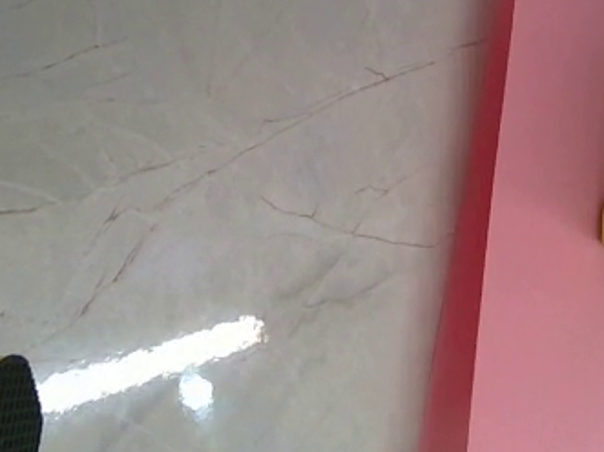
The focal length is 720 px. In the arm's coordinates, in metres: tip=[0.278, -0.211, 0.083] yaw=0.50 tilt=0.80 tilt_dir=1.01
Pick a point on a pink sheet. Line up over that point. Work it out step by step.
Pink sheet: at (601, 108)
Going straight down, the gripper lands at: (122, 276)
Error right in the picture ≈ 0.138 m
Error up in the picture ≈ 0.027 m
Picture right, in the arm's axes = (cos(yaw), sin(yaw)) = (cos(0.50), sin(0.50)) = (0.878, 0.479)
Picture up, in the arm's axes = (-sin(yaw), cos(yaw)) = (-0.479, 0.878)
Move = error right · picture right + error up · picture up = 0.138 · (0.878, 0.479) + 0.027 · (-0.479, 0.878) = (0.108, 0.090) m
Goal = tip + move = (0.278, -0.211) + (0.108, 0.090) = (0.386, -0.121) m
Length of the move = √(0.108² + 0.090²) = 0.141 m
Lined up before moving (within 0.02 m)? 0.141 ≥ 0.02, so no
